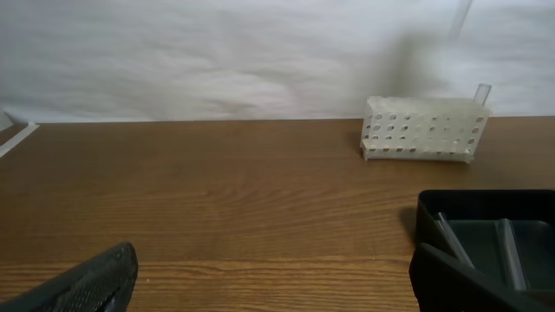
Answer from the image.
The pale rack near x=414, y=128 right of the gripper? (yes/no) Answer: yes
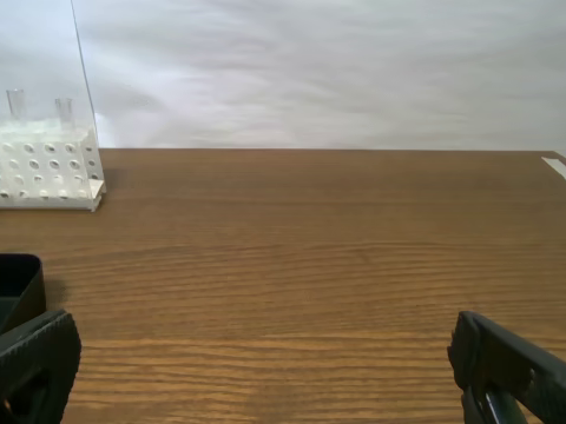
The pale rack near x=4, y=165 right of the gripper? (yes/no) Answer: no
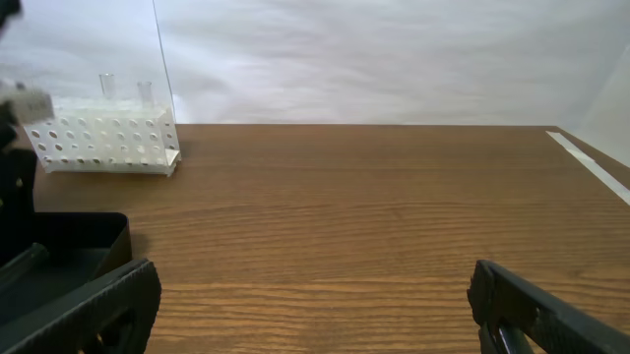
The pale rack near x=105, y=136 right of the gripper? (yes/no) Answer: no
